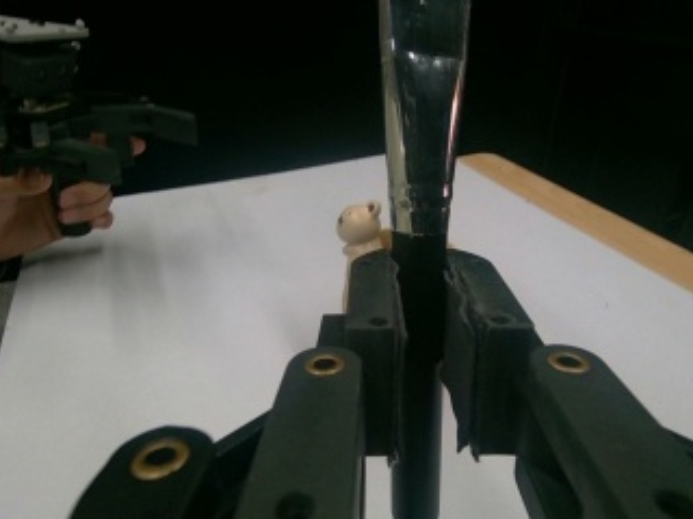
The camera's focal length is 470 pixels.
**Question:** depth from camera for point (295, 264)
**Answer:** 423 millimetres

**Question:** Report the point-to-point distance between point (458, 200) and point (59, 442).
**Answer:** 422 millimetres

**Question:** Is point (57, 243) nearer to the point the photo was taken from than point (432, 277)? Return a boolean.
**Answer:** false

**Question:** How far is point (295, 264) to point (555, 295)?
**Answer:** 223 millimetres

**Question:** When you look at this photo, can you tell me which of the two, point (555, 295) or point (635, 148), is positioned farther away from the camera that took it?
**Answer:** point (635, 148)

